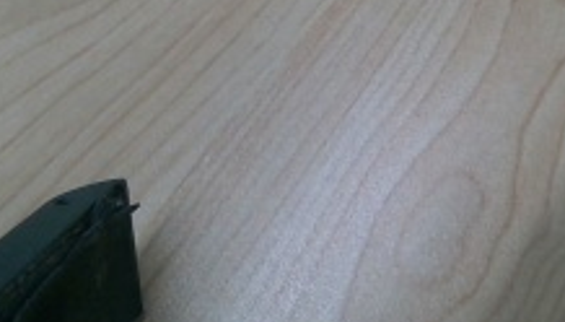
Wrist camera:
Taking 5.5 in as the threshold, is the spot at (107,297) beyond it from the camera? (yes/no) no
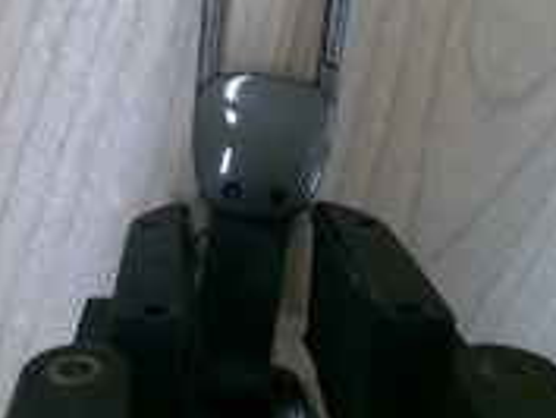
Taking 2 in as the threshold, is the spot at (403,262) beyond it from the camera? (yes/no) yes
